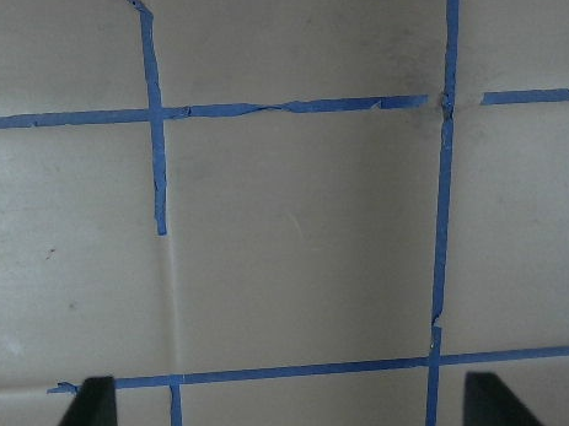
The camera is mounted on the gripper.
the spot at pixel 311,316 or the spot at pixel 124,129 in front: spot at pixel 124,129
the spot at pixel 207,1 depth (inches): 16.5
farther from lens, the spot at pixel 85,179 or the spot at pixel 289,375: spot at pixel 289,375
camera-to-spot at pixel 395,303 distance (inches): 20.3
